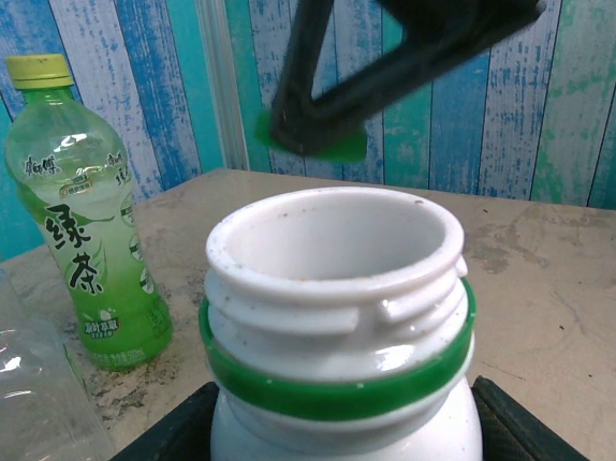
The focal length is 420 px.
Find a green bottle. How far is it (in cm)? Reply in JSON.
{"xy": [85, 225], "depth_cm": 26.5}
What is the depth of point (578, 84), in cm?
55.9
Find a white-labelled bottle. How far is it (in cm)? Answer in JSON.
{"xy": [338, 365], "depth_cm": 5.9}
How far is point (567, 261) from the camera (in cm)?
44.3
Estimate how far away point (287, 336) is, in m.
0.058
